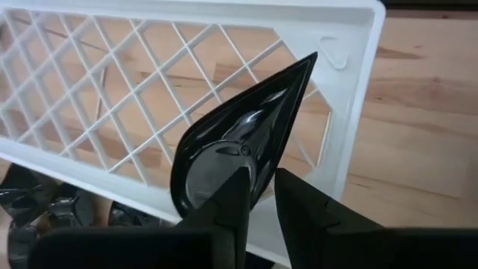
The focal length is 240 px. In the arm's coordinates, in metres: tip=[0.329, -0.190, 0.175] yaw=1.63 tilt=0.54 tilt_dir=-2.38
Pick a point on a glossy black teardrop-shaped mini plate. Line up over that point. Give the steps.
Glossy black teardrop-shaped mini plate: at (239, 142)
Going straight down, the gripper lands at: (267, 175)
Error right in the picture ≈ -0.013 m
Error up in the picture ≈ 0.016 m
Picture right, in the arm's axes = (cos(yaw), sin(yaw)) = (cos(1.63), sin(1.63)) = (-0.059, 0.998)
Picture up, in the arm's axes = (-sin(yaw), cos(yaw)) = (-0.998, -0.059)
Move = error right × picture right + error up × picture up = -0.013 × (-0.059, 0.998) + 0.016 × (-0.998, -0.059) = (-0.015, -0.014) m
Target = tip + move = (0.329, -0.190) + (-0.015, -0.014) = (0.314, -0.204) m
Length of the move = √((-0.015)² + (-0.014)²) = 0.021 m
Lined up already (within 0.02 m)? 0.021 ≥ 0.02, so no
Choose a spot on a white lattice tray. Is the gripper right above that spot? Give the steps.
White lattice tray: at (351, 97)
Going straight down, the gripper lands at: (267, 175)
Error right in the picture ≈ 0.038 m
Error up in the picture ≈ 0.040 m
Picture right, in the arm's axes = (cos(yaw), sin(yaw)) = (cos(1.63), sin(1.63)) = (-0.059, 0.998)
Picture up, in the arm's axes = (-sin(yaw), cos(yaw)) = (-0.998, -0.059)
Move = error right × picture right + error up × picture up = 0.038 × (-0.059, 0.998) + 0.040 × (-0.998, -0.059) = (-0.042, 0.036) m
Target = tip + move = (0.329, -0.190) + (-0.042, 0.036) = (0.287, -0.154) m
Length of the move = √((-0.042)² + 0.036²) = 0.055 m
Lined up (within 0.02 m)? 0.055 ≥ 0.02, so no
